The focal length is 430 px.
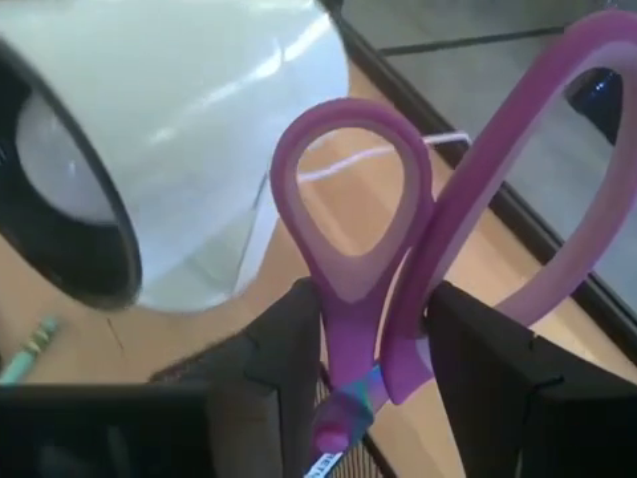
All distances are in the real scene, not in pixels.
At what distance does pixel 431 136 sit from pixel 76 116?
35.2cm

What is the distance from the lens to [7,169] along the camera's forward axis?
6.41 inches

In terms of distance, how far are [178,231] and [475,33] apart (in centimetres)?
295.7

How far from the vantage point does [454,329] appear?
84 mm

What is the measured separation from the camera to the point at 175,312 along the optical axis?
0.824 feet

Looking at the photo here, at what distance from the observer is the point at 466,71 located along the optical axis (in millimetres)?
2264

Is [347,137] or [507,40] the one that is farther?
[507,40]

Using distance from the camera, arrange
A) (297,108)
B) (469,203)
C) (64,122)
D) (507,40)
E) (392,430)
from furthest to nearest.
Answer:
(507,40)
(392,430)
(297,108)
(64,122)
(469,203)

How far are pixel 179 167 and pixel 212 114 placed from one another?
25 mm

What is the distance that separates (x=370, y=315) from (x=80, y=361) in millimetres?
186

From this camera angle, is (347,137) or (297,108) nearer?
(297,108)

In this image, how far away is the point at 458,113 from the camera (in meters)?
1.967

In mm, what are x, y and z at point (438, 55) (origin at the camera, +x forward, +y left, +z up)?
(2292, -648, 990)

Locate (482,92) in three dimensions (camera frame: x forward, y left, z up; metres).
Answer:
(2.168, -0.838, 0.749)

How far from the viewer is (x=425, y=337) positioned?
10.5 cm

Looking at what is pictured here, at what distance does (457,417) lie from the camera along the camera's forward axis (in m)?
0.085

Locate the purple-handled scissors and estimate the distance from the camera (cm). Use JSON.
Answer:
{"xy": [362, 199], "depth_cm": 35.2}

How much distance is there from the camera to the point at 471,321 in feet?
0.267
